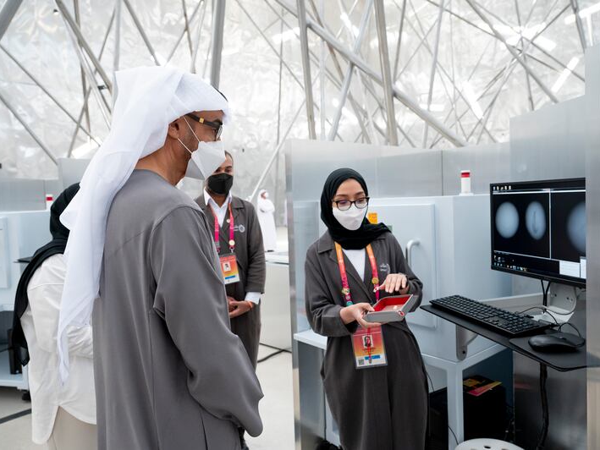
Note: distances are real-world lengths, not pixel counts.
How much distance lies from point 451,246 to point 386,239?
465 millimetres

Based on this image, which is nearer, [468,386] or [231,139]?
[468,386]

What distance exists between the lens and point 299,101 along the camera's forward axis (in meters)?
15.4

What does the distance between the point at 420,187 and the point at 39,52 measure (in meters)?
9.71

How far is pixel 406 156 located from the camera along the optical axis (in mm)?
3790

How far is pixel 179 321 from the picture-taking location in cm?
114

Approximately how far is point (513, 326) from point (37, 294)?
1.92 meters

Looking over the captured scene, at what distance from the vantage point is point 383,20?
487 centimetres

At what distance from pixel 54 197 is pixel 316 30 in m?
3.76

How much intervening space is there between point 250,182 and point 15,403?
11895mm

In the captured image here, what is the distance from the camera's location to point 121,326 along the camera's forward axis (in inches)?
48.1

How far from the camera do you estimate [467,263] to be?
8.47ft

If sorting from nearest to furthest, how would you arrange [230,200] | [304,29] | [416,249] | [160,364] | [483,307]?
[160,364] < [483,307] < [416,249] < [230,200] < [304,29]

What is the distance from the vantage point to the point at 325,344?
2.59 metres

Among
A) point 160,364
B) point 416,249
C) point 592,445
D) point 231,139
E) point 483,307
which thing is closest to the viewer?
point 160,364

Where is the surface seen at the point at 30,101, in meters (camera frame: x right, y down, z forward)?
(-5.88, -2.69, 9.91)

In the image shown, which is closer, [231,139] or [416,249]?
[416,249]

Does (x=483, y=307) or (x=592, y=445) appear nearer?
(x=592, y=445)

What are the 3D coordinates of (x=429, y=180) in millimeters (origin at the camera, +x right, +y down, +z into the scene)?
(1191, -409, 4128)

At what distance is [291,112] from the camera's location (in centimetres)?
1516

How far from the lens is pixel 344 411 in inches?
83.6

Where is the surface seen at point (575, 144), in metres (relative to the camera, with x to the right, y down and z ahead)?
(1.49, -0.44, 2.42)

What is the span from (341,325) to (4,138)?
9619mm
